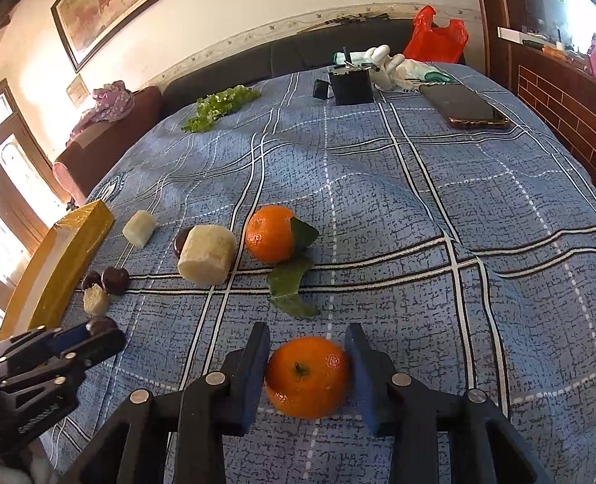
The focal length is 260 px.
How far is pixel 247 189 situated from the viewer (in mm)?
244

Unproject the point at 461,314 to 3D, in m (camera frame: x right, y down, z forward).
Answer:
(0.078, 0.033, 0.102)

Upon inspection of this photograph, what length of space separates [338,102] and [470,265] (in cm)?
30.5

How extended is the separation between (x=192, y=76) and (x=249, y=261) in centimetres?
174.2

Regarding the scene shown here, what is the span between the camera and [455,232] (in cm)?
13.9

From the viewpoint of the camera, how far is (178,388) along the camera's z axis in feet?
0.413

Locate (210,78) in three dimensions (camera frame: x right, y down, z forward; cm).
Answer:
(-55.0, -103.4, 131.7)

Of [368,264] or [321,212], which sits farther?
[321,212]

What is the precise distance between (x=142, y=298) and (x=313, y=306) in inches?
5.88

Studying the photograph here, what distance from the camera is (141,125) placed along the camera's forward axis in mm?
1362

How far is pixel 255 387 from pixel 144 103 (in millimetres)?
1953

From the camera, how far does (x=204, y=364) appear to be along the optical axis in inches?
5.27

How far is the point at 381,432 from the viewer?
5.8 centimetres

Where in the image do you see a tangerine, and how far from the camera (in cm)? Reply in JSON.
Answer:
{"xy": [307, 376], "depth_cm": 9.0}

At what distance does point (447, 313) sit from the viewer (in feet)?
0.353

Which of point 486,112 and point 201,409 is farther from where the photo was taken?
point 486,112

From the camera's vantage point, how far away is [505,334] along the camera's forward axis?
0.086m

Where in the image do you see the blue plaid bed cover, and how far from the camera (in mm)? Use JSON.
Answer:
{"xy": [435, 208], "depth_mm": 159}

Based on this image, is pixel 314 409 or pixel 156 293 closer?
pixel 314 409
